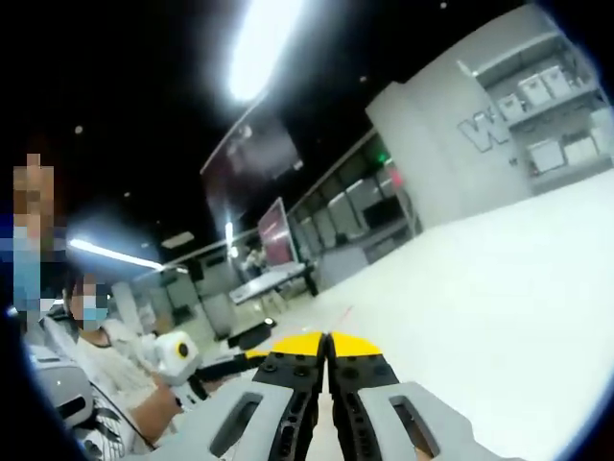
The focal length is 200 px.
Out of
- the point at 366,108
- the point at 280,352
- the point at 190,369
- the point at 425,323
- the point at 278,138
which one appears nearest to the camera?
the point at 280,352

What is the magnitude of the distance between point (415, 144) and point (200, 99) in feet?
8.955

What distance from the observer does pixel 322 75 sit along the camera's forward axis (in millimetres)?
2004

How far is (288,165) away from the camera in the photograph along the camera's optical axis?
2.042ft

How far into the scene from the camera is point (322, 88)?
2257mm

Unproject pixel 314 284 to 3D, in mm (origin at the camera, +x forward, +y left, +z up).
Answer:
(868, 31, -201)

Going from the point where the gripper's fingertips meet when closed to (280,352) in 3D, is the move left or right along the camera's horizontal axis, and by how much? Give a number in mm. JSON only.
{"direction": "left", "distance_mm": 29}

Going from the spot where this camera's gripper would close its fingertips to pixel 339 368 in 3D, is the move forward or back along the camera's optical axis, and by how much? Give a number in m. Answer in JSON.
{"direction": "back", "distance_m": 0.059}

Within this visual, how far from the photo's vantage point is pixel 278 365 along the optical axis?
6.8cm

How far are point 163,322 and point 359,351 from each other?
5.630 m

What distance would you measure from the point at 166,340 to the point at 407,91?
3431mm

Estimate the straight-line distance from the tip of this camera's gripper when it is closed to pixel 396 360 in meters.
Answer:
0.180

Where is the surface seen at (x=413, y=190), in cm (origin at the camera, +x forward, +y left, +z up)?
(258.2, -129.4, 66.8)

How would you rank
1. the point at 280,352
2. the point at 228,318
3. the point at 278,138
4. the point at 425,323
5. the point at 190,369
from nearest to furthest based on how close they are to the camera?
the point at 280,352 < the point at 190,369 < the point at 425,323 < the point at 278,138 < the point at 228,318

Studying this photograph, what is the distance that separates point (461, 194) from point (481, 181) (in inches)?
13.53

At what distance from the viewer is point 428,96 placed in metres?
2.025

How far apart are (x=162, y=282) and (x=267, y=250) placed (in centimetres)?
483.9

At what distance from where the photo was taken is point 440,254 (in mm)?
579

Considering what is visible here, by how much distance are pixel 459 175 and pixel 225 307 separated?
4511mm

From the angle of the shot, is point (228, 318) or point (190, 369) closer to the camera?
point (190, 369)

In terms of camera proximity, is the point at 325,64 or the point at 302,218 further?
the point at 302,218

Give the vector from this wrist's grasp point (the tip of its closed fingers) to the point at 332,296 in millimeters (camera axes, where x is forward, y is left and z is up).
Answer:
(538, -26, -139)

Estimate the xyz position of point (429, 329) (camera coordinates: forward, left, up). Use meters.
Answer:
(0.263, -0.169, -0.143)

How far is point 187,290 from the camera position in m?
4.093

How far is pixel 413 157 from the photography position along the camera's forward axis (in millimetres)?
2411

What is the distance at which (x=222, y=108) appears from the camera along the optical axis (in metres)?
1.864

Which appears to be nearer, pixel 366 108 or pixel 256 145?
pixel 256 145
